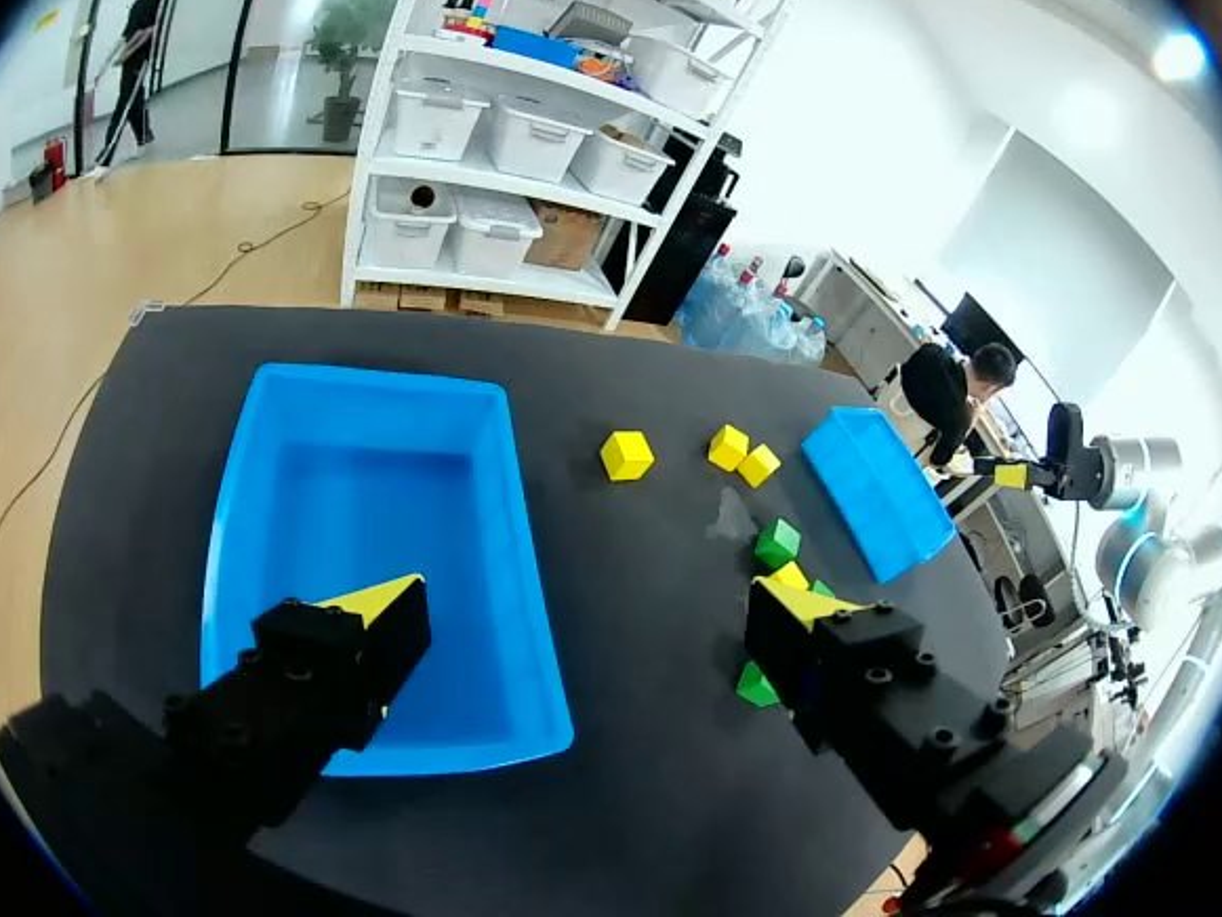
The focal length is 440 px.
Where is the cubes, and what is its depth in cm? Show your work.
Position in the image: (625, 455)
Edge pixels: (600, 457), (655, 457)
Apparent size = 655 - 600 = 55 px
True size ~ 4.6 cm
Distance = focal length * true size / apparent size = 440 * 4.6 / 55 = 36.8 cm
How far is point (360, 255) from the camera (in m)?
1.317
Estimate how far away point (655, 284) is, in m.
1.864
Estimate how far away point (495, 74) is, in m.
1.264
